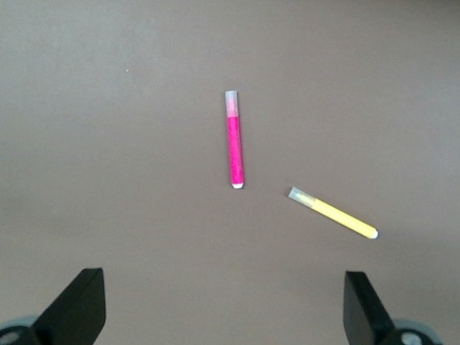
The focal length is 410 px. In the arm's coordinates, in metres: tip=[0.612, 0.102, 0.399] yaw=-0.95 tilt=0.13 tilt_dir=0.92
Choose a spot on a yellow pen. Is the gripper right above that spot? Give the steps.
Yellow pen: at (297, 194)
Spot straight below the gripper: (256, 177)
Error right in the picture ~ 0.055 m
Error up in the picture ~ -0.025 m
Picture right, in the arm's axes = (cos(yaw), sin(yaw)) = (cos(-0.95), sin(-0.95)) = (0.582, -0.813)
Picture up, in the arm's axes = (-sin(yaw), cos(yaw)) = (0.813, 0.582)
Move = error right * picture right + error up * picture up = 0.055 * (0.582, -0.813) + (-0.025) * (0.813, 0.582) = (0.012, -0.059) m
Target = tip + move = (0.612, 0.102) + (0.012, -0.059) = (0.624, 0.043) m
Distance to move = sqrt(0.012**2 + (-0.059)**2) = 0.060 m
Lined up (within 0.02 m)? 0.060 >= 0.02, so no
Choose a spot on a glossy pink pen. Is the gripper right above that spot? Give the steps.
Glossy pink pen: at (231, 96)
Spot straight below the gripper: (256, 177)
Error right in the picture ~ -0.034 m
Error up in the picture ~ 0.110 m
Picture right, in the arm's axes = (cos(yaw), sin(yaw)) = (cos(-0.95), sin(-0.95)) = (0.582, -0.813)
Picture up, in the arm's axes = (-sin(yaw), cos(yaw)) = (0.813, 0.582)
Move = error right * picture right + error up * picture up = -0.034 * (0.582, -0.813) + 0.110 * (0.813, 0.582) = (0.070, 0.092) m
Target = tip + move = (0.612, 0.102) + (0.070, 0.092) = (0.682, 0.194) m
Distance to move = sqrt(0.070**2 + 0.092**2) = 0.116 m
Lined up (within 0.02 m)? 0.116 >= 0.02, so no
